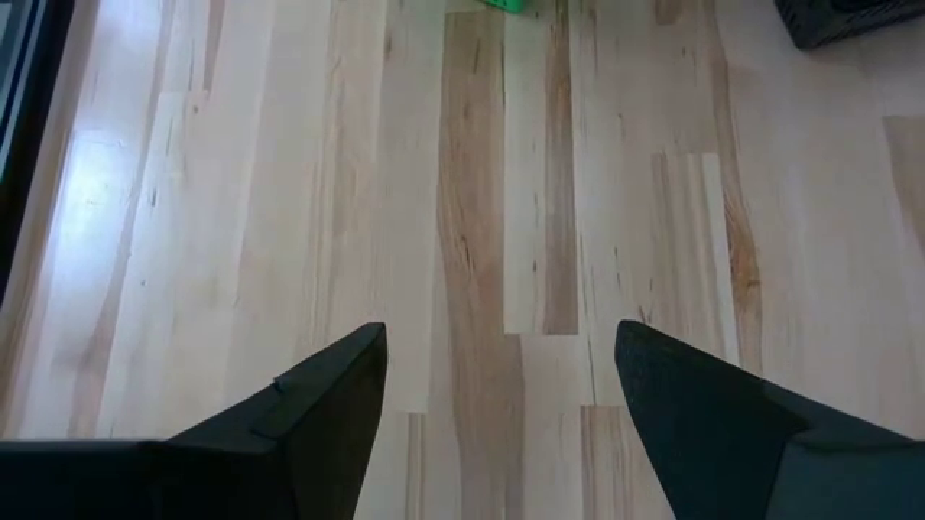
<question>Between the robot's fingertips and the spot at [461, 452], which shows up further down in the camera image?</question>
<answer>In the camera image, the spot at [461, 452] appears further down.</answer>
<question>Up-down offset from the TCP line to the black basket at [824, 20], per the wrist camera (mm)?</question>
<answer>96 millimetres up.</answer>
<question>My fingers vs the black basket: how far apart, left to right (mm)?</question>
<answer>My estimate is 194 millimetres to the right.</answer>
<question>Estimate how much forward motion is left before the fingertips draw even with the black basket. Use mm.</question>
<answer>200 millimetres or so.</answer>
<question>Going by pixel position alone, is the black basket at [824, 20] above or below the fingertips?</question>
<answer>In the image, the black basket at [824, 20] is above the fingertips.</answer>
